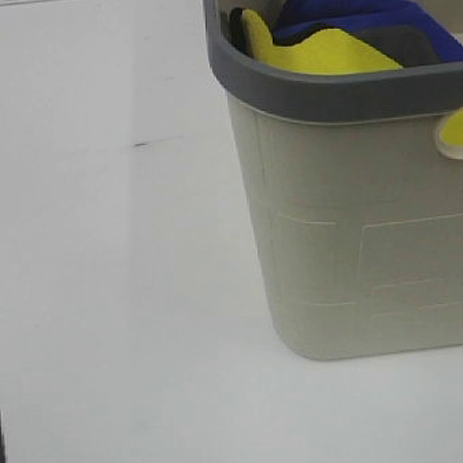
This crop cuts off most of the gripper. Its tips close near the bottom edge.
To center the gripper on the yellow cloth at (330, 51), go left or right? right
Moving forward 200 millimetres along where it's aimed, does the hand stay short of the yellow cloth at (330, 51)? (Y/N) Y
